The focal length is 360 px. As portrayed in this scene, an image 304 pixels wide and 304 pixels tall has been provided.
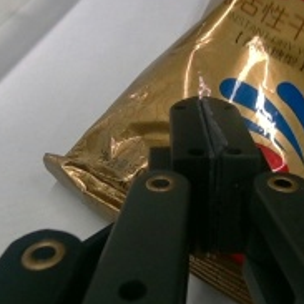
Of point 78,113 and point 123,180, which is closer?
point 123,180

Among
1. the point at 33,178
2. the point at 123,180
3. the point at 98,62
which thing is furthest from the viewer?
the point at 98,62

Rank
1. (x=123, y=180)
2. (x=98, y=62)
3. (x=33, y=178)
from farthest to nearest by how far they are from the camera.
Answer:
1. (x=98, y=62)
2. (x=33, y=178)
3. (x=123, y=180)

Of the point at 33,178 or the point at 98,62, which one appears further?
the point at 98,62

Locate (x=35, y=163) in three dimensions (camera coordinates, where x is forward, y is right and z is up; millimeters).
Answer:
(137, -43, -4)

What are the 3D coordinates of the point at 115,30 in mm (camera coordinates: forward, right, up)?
(171, -17, 58)

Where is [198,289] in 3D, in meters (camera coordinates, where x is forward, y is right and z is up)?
(0.110, 0.014, -0.042)

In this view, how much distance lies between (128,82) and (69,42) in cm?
3.8

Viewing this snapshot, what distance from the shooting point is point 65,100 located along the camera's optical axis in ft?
0.495

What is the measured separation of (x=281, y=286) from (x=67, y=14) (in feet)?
0.522

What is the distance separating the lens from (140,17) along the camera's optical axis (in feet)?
0.572

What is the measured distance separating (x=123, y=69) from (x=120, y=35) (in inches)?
0.84

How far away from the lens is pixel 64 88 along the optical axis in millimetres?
154

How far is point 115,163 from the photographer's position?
0.346 feet

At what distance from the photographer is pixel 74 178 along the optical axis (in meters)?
0.108

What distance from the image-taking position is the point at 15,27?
0.175 m

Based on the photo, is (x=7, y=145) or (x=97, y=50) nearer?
(x=7, y=145)

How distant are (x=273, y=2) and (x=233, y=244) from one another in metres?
0.094

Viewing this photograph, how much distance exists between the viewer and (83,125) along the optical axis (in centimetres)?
14.4

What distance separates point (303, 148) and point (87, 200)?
6.9 cm

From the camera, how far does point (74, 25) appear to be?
6.85 inches

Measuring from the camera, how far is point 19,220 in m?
0.126

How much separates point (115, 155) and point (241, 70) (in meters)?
0.049
